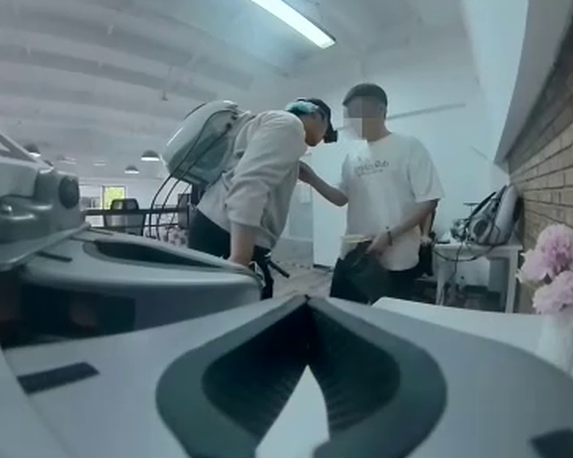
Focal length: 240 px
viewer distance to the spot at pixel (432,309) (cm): 67.5
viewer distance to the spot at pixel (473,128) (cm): 189.8
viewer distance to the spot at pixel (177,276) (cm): 9.8
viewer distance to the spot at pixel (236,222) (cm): 81.6
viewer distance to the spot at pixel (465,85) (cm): 184.8
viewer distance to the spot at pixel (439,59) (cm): 194.8
